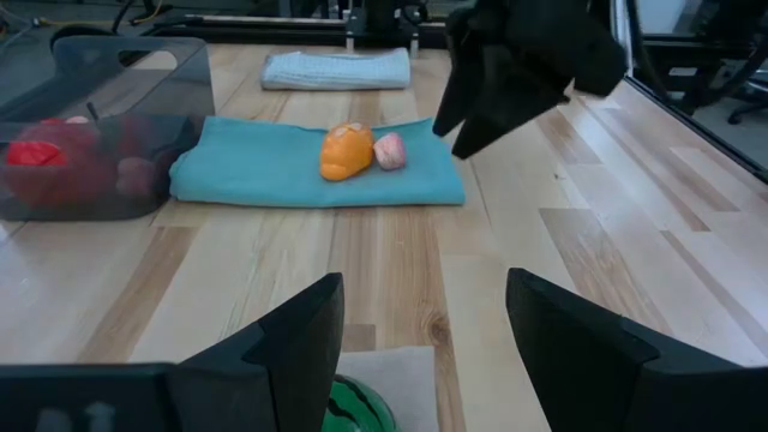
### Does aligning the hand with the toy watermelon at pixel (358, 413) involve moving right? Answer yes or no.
no

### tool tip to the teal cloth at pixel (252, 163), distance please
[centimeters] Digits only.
26.7

